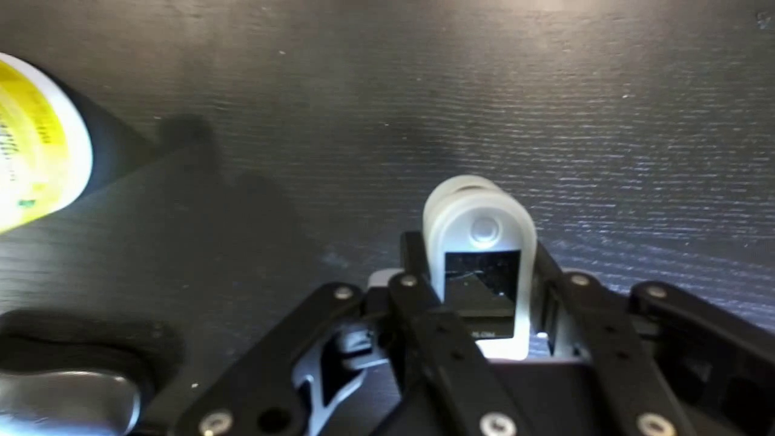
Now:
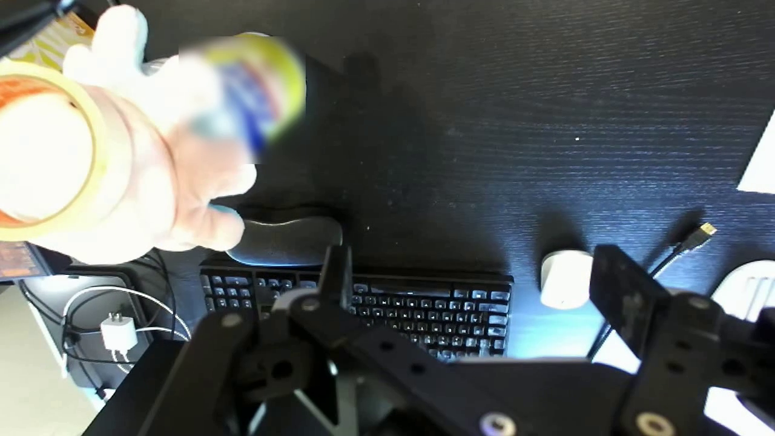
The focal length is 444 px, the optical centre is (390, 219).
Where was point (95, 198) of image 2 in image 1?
out of view
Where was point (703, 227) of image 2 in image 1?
out of view
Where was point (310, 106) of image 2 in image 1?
[99, 186]
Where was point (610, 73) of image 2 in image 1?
[579, 203]
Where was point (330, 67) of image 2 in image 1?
[132, 127]
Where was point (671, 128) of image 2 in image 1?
hidden
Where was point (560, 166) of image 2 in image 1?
hidden
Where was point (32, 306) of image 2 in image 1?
out of view
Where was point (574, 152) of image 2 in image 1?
hidden
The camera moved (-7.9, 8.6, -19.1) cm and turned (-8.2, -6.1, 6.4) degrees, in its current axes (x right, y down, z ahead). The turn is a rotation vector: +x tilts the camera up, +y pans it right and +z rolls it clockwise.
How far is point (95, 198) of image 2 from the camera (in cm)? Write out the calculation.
Match in image 1: out of view, so can't triangulate
Estimated depth ≈ 23.9 cm
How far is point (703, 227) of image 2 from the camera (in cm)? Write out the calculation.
Match in image 1: out of view, so can't triangulate
Estimated depth ≈ 52.4 cm
